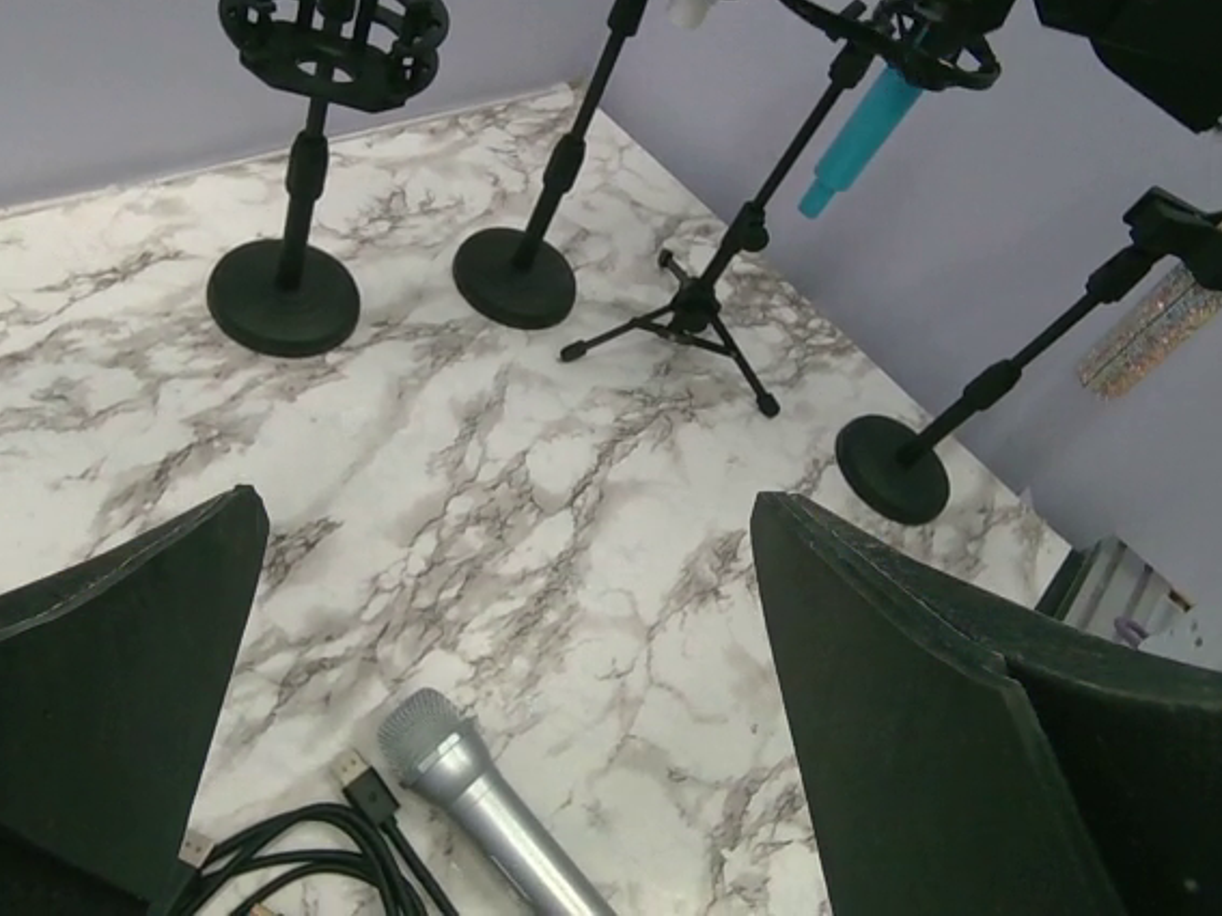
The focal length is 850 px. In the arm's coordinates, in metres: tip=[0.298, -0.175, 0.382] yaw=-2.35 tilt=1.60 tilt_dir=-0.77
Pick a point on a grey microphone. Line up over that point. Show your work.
Grey microphone: at (436, 748)
Going straight down, the gripper lands at: (295, 914)
Error right in the image ≈ 0.053 m
Error up in the image ≈ 0.071 m
Image right, in the arm's axes = (cos(yaw), sin(yaw)) = (cos(-2.35), sin(-2.35)) = (-0.703, -0.711)
Image up, in the arm's axes = (-sin(yaw), cos(yaw)) = (0.711, -0.703)
Move = error right × image right + error up × image up = 0.053 × (-0.703, -0.711) + 0.071 × (0.711, -0.703) = (0.013, -0.088) m
Goal = tip + move = (0.298, -0.175) + (0.013, -0.088) = (0.311, -0.263) m
Length of the move = √(0.013² + (-0.088)²) = 0.089 m
Lined up already (within 0.02 m)? 0.089 ≥ 0.02, so no
